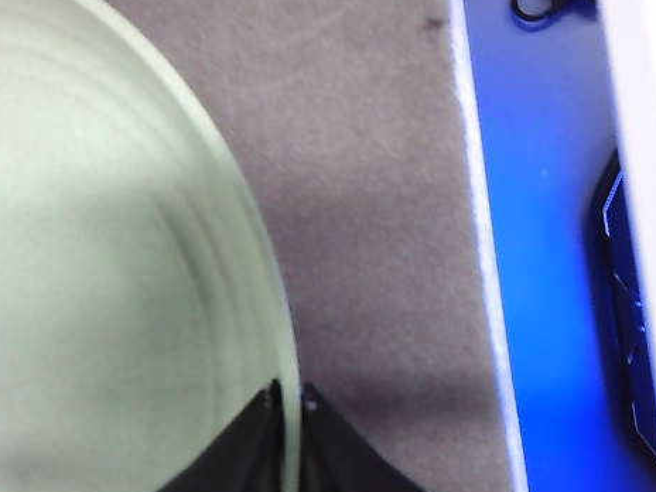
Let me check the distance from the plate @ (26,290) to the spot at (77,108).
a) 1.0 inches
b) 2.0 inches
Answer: b) 2.0 inches
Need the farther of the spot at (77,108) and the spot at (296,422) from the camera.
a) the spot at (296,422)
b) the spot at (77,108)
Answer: b) the spot at (77,108)
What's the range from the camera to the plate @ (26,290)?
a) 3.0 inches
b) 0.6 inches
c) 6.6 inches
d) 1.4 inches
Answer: c) 6.6 inches
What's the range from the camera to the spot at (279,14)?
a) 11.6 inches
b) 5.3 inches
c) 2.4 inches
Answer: a) 11.6 inches
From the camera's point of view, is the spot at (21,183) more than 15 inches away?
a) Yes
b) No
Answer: b) No
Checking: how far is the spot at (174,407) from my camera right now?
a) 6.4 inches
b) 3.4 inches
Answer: a) 6.4 inches
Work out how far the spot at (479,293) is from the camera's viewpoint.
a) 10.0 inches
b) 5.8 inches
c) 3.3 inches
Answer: a) 10.0 inches
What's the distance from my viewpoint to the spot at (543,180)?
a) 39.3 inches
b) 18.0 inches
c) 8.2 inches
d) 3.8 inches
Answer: a) 39.3 inches
